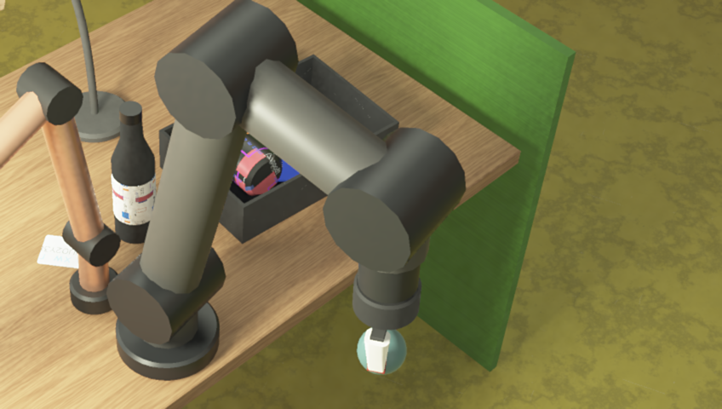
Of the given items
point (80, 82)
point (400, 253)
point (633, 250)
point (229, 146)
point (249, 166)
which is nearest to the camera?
point (400, 253)

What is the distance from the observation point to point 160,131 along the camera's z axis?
200.3 cm

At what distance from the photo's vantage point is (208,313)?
1.821m

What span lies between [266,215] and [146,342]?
0.285m

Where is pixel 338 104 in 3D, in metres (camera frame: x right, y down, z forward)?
(-0.036, -0.158, 2.159)

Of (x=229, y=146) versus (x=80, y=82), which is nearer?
(x=229, y=146)

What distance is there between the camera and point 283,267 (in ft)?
6.355

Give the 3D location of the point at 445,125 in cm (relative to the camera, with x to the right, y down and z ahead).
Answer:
(13.5, -12.6, 217.9)

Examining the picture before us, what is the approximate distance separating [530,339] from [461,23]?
0.759 metres

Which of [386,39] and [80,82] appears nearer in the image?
[80,82]

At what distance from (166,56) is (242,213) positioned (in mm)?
562

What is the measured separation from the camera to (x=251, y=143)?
77.21 inches

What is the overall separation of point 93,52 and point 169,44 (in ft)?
0.413

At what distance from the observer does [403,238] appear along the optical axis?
4.391 feet

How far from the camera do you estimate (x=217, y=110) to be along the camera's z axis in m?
1.386

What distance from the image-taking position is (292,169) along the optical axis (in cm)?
206.8

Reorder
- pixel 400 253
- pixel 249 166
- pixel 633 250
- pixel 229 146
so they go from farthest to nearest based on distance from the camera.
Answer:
pixel 633 250
pixel 249 166
pixel 229 146
pixel 400 253

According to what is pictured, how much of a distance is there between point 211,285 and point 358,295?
0.322m

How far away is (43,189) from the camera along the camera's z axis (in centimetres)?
200.4

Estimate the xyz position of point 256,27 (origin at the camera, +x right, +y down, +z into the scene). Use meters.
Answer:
(-0.108, -0.182, 1.405)

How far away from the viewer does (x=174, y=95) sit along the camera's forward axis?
1.411 meters

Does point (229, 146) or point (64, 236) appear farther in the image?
point (64, 236)

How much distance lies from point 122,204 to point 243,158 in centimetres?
18.5
